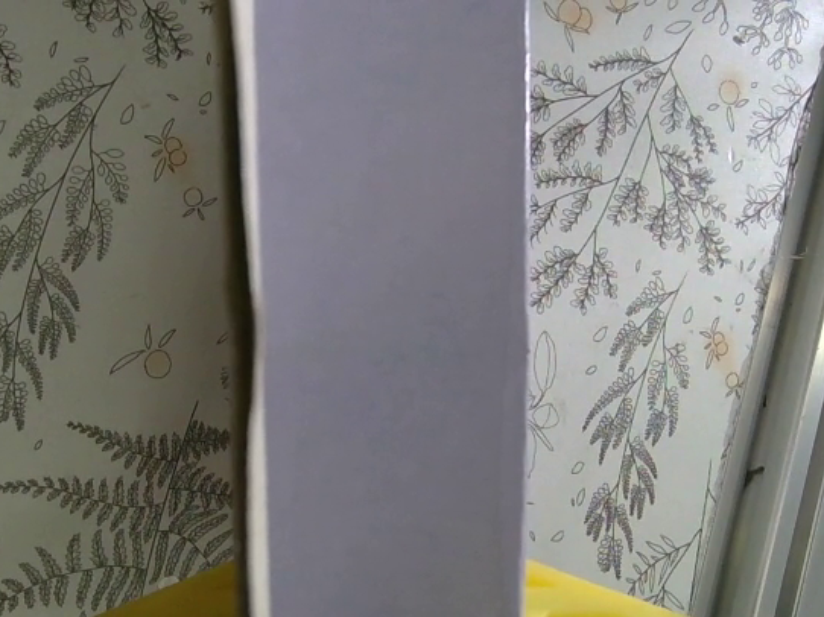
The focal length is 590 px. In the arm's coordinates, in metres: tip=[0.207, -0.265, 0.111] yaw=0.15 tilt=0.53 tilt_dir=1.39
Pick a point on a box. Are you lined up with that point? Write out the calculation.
Box: at (382, 351)
Where the gripper would land: (384, 582)
Offset right in the image ~ -0.008 m
Offset up in the image ~ 0.034 m
Image right, in the arm's axes = (cos(yaw), sin(yaw)) = (cos(0.15), sin(0.15)) = (0.989, 0.149)
Image up, in the arm's axes = (-sin(yaw), cos(yaw)) = (-0.149, 0.989)
Move = offset right * image right + offset up * image up = -0.008 * (0.989, 0.149) + 0.034 * (-0.149, 0.989) = (-0.013, 0.032) m
Target = tip + move = (0.207, -0.265) + (-0.013, 0.032) = (0.194, -0.233) m
Length of the move = sqrt((-0.013)**2 + 0.032**2) = 0.035 m
Lined up (within 0.02 m)? 0.035 >= 0.02, so no
